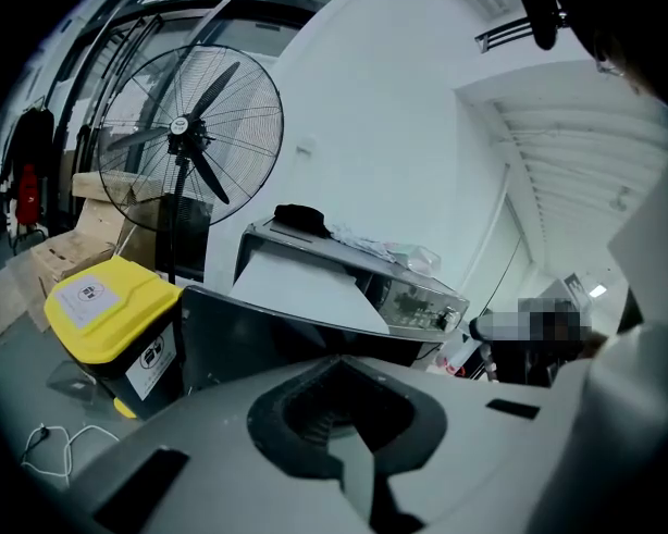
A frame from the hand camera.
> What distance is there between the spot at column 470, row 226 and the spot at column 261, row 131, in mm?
1819 mm.
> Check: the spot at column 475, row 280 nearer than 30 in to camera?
No.
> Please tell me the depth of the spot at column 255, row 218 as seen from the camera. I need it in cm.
85.8 cm.
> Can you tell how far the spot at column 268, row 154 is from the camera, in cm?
58.7 cm.
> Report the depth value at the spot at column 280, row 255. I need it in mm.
248 mm.
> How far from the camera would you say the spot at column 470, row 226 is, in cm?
131.2 cm.
